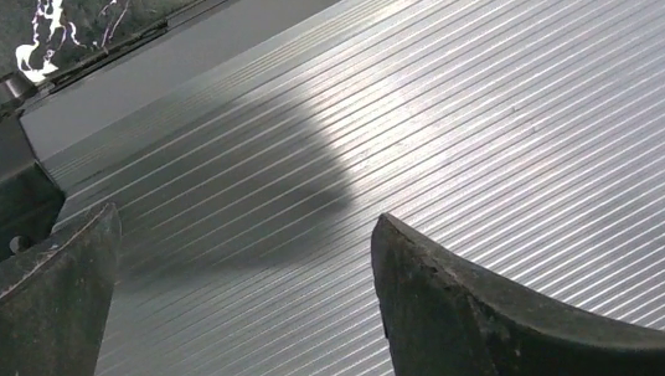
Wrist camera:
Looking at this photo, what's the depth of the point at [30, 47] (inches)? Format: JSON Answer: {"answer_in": 8.0}
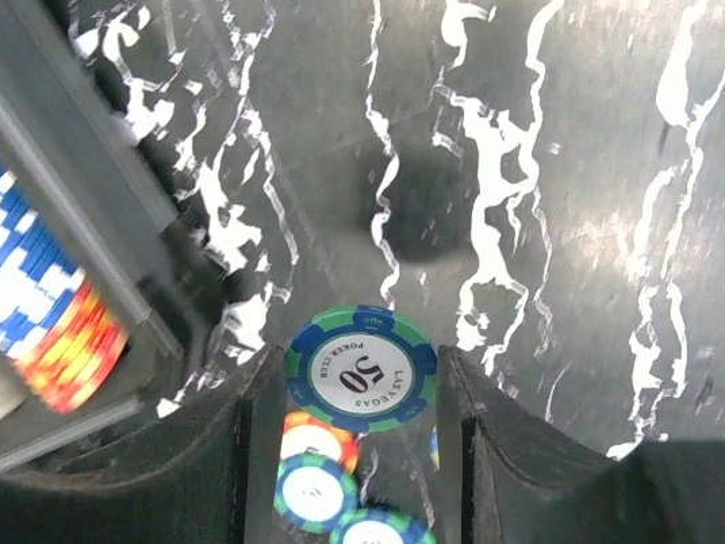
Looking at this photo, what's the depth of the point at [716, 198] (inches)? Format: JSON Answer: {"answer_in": 7.2}
